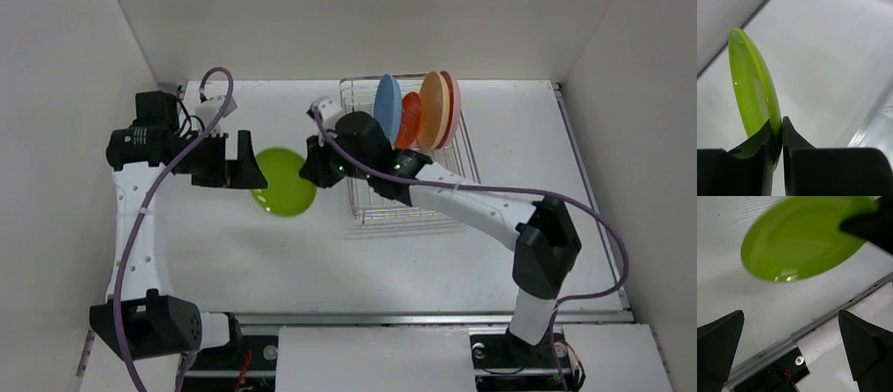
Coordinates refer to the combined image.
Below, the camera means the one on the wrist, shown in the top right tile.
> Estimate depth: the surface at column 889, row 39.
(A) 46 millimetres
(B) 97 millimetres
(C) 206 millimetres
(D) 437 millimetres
D
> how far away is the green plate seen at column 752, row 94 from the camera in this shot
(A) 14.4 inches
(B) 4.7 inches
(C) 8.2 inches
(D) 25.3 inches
C
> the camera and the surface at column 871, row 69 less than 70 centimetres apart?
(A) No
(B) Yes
B
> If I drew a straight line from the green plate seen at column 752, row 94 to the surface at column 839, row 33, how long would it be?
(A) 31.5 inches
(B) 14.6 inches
B
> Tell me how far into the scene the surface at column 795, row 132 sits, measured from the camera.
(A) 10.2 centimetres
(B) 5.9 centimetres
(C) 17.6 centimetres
A
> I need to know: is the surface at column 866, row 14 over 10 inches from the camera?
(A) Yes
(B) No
A
